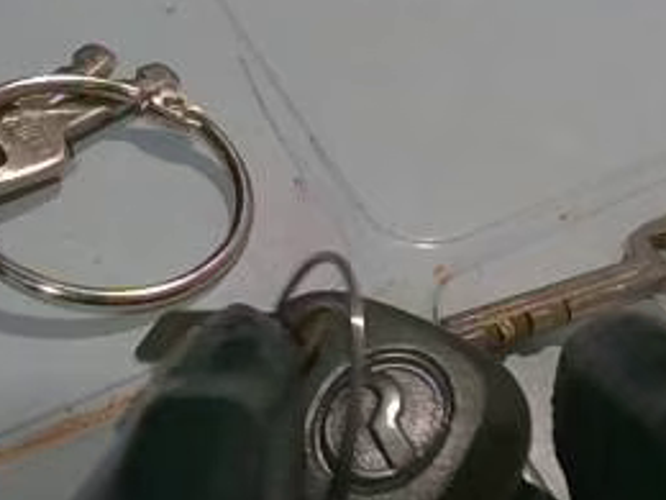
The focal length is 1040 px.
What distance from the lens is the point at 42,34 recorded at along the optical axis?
0.559 feet

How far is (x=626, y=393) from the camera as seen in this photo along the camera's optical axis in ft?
0.299

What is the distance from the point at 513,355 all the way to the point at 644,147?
0.054 meters

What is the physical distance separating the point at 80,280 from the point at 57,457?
1.02 inches

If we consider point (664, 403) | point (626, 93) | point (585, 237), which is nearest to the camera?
point (664, 403)

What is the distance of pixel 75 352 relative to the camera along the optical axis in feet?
0.404

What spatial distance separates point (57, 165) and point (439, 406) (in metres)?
0.064

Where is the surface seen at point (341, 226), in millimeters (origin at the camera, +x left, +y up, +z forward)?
(-1, 3, 143)

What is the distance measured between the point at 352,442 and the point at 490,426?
0.016 meters

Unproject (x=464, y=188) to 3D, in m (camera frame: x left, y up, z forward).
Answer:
(-0.019, 0.009, 0.153)

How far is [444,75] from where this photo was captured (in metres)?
0.174

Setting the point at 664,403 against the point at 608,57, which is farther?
the point at 608,57

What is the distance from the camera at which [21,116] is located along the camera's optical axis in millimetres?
148

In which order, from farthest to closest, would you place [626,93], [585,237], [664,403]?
[626,93]
[585,237]
[664,403]

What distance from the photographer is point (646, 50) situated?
7.39 inches

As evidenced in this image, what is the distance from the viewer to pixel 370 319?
0.405 feet

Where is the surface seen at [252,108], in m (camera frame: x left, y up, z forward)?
(0.012, 0.021, 0.161)

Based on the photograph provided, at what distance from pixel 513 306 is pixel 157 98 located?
0.061m

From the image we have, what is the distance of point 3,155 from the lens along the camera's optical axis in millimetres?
141

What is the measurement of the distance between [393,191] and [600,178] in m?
0.033

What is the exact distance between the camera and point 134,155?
14.8 cm

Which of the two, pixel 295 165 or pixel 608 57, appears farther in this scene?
pixel 608 57
